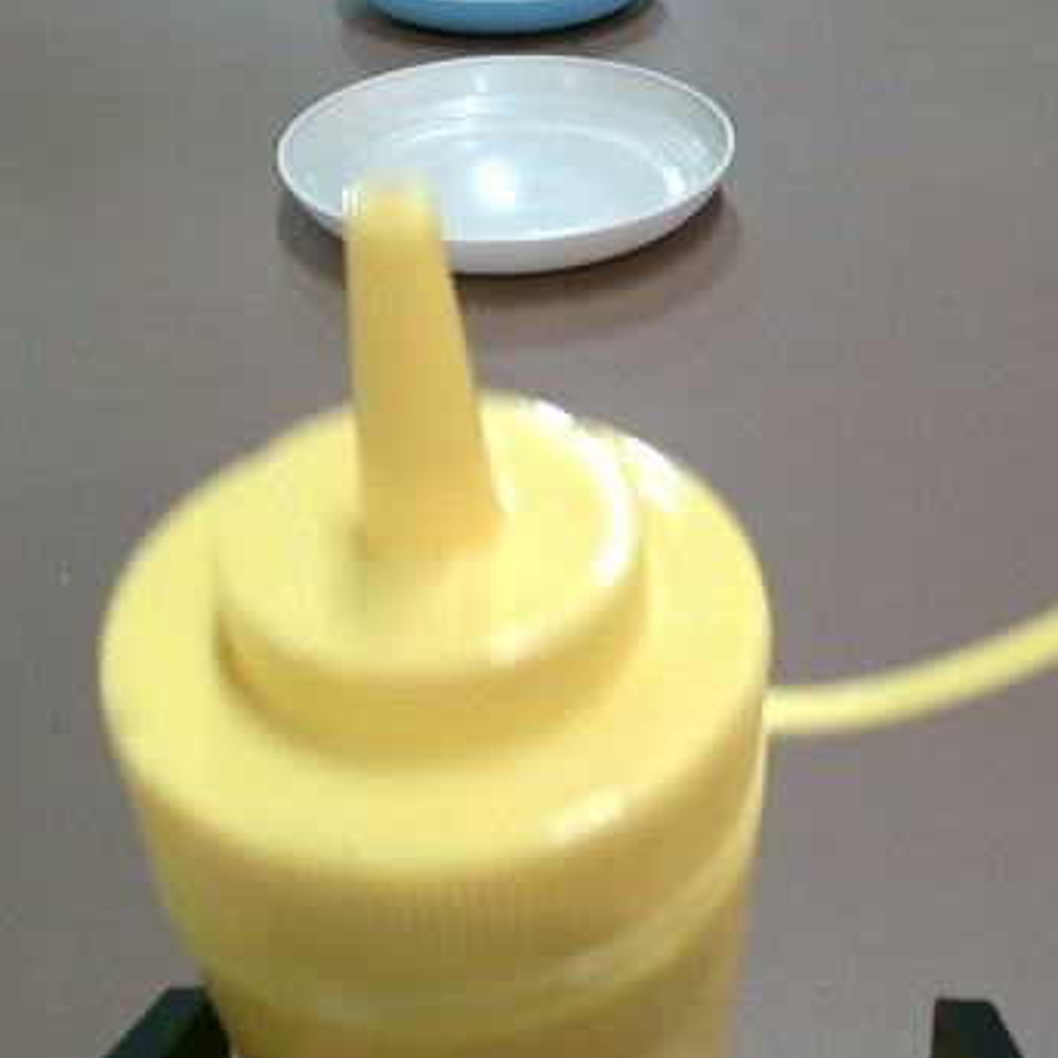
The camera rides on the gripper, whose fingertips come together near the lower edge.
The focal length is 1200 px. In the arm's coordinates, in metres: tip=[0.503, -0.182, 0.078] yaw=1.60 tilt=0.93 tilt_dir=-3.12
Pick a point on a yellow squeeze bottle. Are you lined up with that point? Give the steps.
Yellow squeeze bottle: pixel (448, 772)
Going straight down, the gripper lands at: (591, 1025)
Gap right in the picture ≈ -0.007 m
Gap up in the picture ≈ -0.020 m, after correcting for the viewing angle (in raw pixels, the point is above the landing spot)
Picture right, in the arm's axes = (cos(yaw), sin(yaw)) = (cos(1.60), sin(1.60)) = (-0.029, 1.000)
Picture up, in the arm's axes = (-sin(yaw), cos(yaw)) = (-1.000, -0.029)
Move = gap right × picture right + gap up × picture up = -0.007 × (-0.029, 1.000) + (-0.020) × (-1.000, -0.029) = (0.020, -0.006) m
New position = tip + move = (0.503, -0.182) + (0.020, -0.006) = (0.523, -0.188) m
Length of the move = √(0.020² + (-0.006)²) = 0.021 m
Lined up (within 0.02 m)? 0.021 ≥ 0.02, so no
